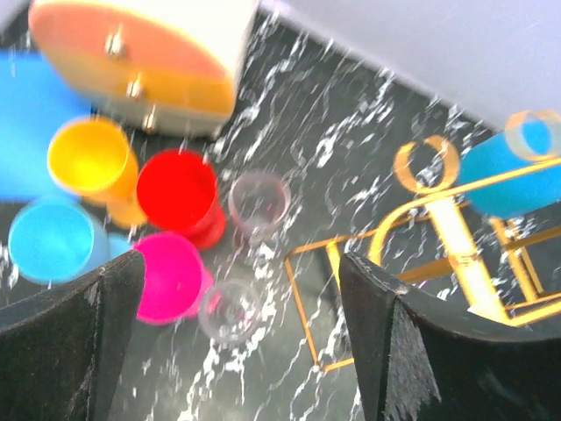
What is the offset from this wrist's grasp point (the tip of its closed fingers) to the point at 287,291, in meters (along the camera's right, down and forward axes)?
(0.026, 0.093, 0.380)

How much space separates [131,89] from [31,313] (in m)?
0.406

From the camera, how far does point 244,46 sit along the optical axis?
0.454 metres

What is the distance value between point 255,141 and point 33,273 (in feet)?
1.141

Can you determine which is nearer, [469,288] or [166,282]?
[469,288]

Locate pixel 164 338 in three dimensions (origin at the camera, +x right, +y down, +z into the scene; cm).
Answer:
(-15.6, 17.1, 49.9)

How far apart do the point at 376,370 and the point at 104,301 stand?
0.079 meters

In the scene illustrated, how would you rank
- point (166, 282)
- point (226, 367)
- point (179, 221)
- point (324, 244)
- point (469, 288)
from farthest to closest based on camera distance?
point (324, 244) > point (226, 367) > point (166, 282) > point (179, 221) > point (469, 288)

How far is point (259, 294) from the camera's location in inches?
20.65

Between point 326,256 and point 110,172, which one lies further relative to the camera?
point 326,256

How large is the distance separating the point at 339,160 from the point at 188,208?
253 millimetres

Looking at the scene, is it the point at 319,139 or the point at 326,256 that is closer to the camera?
the point at 326,256

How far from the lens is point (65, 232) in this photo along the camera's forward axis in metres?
0.412

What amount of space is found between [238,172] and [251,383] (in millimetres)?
295

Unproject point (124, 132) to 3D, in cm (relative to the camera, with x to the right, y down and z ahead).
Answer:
(-24.1, -12.1, 57.2)

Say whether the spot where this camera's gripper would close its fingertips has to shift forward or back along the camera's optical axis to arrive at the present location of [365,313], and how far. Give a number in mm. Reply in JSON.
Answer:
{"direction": "back", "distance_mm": 32}

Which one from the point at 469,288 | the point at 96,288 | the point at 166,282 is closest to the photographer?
the point at 96,288

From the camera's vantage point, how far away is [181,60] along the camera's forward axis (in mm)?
386

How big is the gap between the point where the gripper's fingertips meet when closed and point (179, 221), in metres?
0.286

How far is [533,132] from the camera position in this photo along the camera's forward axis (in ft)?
1.125

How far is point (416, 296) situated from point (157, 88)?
16.51 inches

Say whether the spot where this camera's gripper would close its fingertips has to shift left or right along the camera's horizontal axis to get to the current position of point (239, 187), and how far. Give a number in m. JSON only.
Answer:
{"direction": "left", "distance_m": 0.022}

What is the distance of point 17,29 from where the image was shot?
60.6cm

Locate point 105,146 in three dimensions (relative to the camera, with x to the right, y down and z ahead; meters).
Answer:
(-0.203, -0.075, 0.430)

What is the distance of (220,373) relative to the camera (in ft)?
1.618

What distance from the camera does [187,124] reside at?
0.511 metres

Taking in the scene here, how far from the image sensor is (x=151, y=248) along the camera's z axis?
38.5 cm
